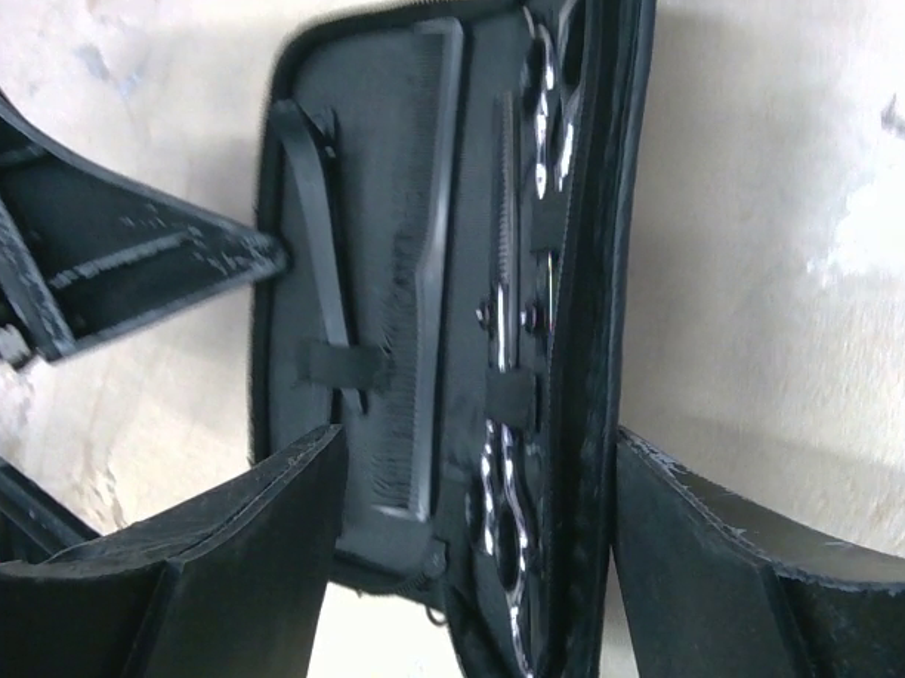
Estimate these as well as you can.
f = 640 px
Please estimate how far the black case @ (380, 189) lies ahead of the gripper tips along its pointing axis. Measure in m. In the pointing direction, the distance still to close between the jaws and the black case @ (380, 189) is 0.114 m.
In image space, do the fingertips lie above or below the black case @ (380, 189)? In the picture, the fingertips are below the black case @ (380, 189).
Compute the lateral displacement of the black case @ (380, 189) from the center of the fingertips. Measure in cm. The lateral shift required before the jaws line up with the black case @ (380, 189) is 3.3 cm left.
